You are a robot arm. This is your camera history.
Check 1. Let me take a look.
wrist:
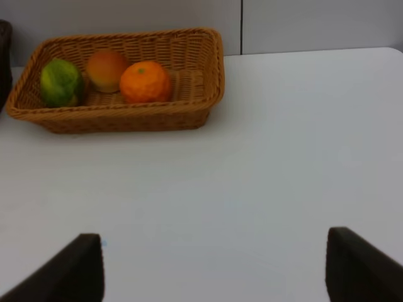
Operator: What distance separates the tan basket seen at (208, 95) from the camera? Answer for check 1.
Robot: About 0.540 meters.
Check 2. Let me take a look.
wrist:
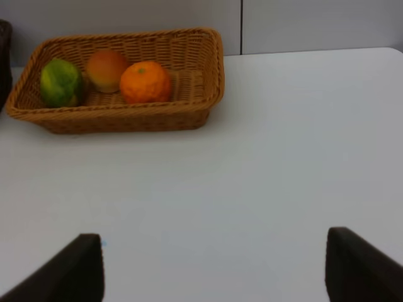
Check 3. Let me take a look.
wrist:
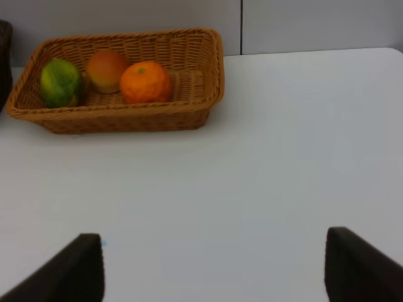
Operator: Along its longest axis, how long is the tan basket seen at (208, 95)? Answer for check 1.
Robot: My estimate is 0.298 meters.
